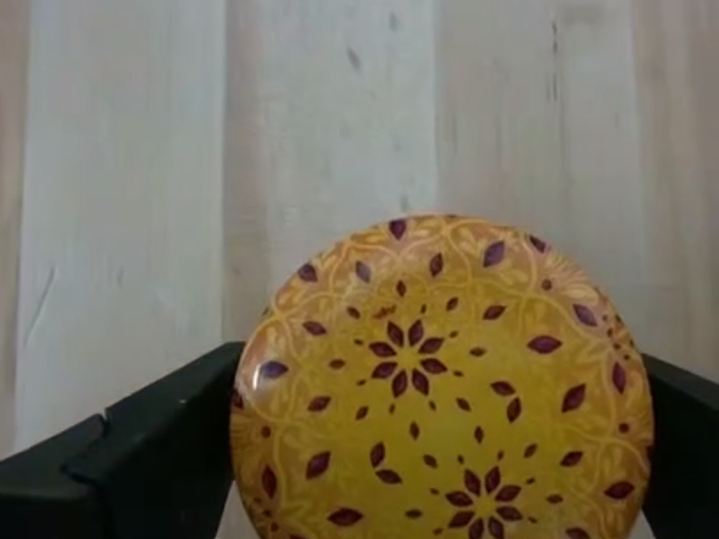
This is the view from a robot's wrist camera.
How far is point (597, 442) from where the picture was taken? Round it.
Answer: That's 8 cm.
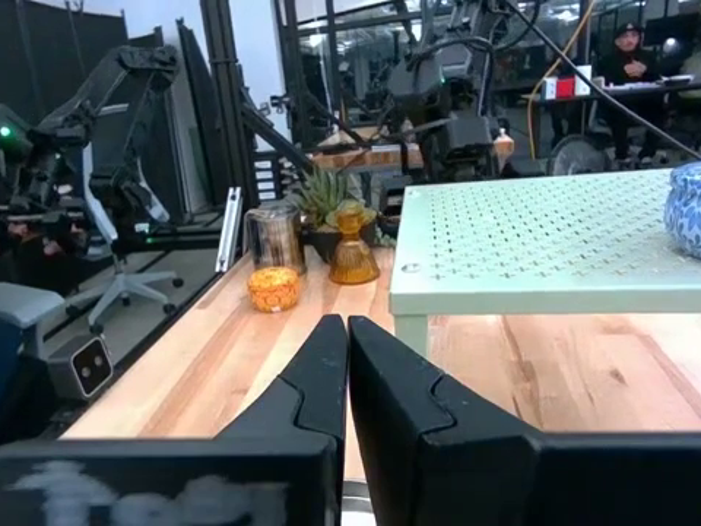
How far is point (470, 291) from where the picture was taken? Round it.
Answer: That's 22 cm.
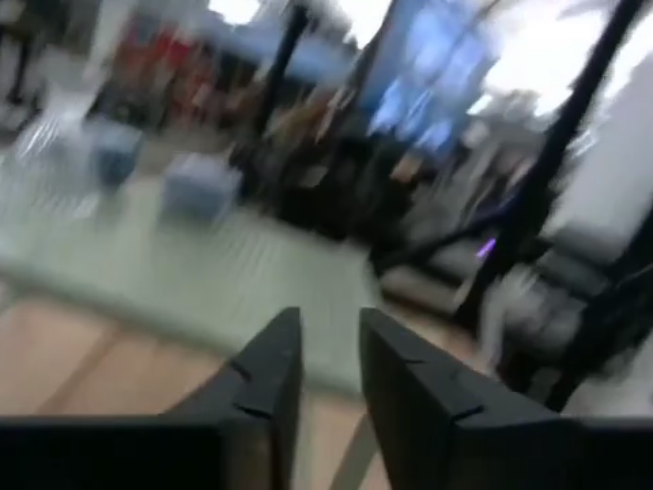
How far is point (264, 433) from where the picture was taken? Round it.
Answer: That's 5 cm.
